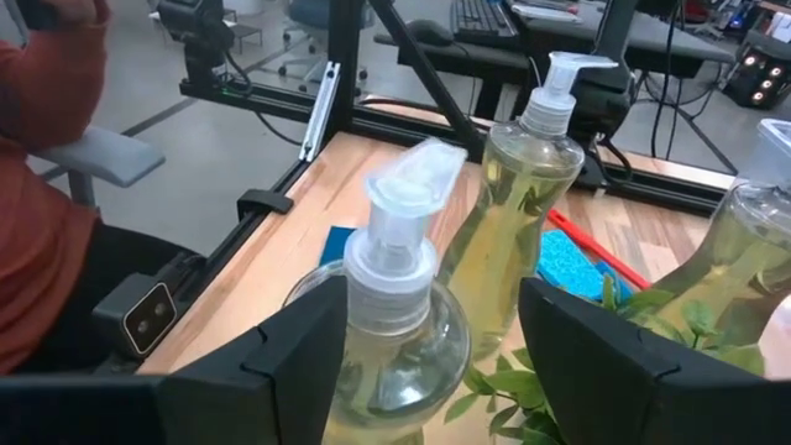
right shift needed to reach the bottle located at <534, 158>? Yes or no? Yes.
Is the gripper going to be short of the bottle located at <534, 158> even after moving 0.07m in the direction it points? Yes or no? Yes.
